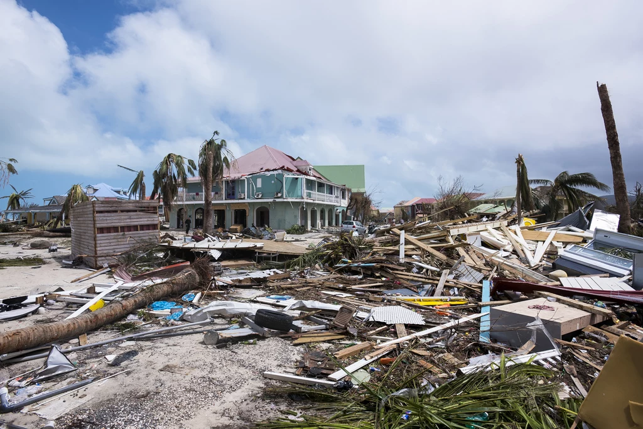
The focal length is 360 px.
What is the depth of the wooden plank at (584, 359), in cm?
418.6
